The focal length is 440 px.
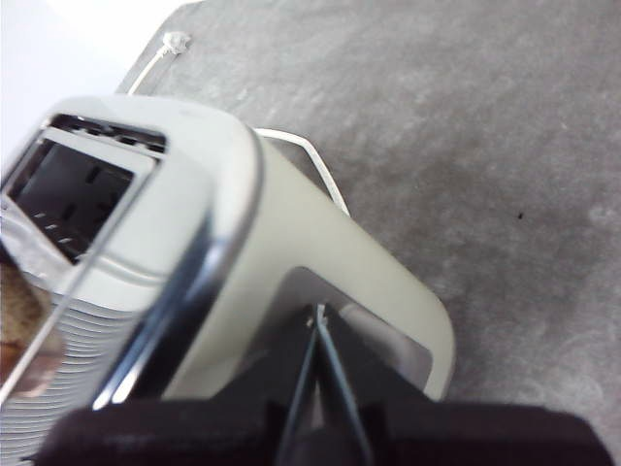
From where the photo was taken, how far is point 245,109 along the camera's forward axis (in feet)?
1.702

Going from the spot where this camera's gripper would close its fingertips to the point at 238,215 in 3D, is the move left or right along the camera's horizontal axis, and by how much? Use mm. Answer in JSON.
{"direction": "left", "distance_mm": 22}

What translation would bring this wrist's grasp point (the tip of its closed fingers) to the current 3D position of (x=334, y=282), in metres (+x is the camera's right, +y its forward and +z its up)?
(0.004, 0.020, 0.013)

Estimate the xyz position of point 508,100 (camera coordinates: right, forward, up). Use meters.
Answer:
(0.131, 0.302, 0.090)

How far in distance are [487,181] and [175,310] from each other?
23.2 cm

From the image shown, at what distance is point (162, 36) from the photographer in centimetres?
83.3

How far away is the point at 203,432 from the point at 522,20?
1.214 ft

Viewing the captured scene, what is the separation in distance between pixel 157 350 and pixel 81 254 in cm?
7.4

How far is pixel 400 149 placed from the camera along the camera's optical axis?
0.340m

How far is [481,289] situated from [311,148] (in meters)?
0.213

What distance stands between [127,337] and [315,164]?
0.976 feet

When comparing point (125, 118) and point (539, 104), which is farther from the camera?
point (539, 104)

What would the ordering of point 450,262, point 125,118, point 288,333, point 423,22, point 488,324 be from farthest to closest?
1. point 423,22
2. point 450,262
3. point 488,324
4. point 125,118
5. point 288,333

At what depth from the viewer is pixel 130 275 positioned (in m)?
0.119

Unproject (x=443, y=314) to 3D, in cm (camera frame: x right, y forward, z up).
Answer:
(6.4, 22.3, -4.2)

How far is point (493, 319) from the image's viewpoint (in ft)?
0.786

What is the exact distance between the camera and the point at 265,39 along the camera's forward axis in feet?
1.893

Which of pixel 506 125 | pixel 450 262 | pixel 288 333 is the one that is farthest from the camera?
pixel 506 125

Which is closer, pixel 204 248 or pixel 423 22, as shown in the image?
pixel 204 248

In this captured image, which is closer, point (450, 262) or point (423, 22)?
point (450, 262)

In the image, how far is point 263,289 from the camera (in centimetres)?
12.1

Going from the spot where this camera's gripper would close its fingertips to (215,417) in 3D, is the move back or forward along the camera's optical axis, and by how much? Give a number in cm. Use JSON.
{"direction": "back", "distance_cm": 6.8}

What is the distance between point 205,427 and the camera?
0.177ft

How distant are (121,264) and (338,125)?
1.001 ft

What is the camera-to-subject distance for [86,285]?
12.9 centimetres

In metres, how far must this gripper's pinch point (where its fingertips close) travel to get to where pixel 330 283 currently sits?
0.022

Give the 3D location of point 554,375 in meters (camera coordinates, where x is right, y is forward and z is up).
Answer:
(0.113, 0.211, -0.069)
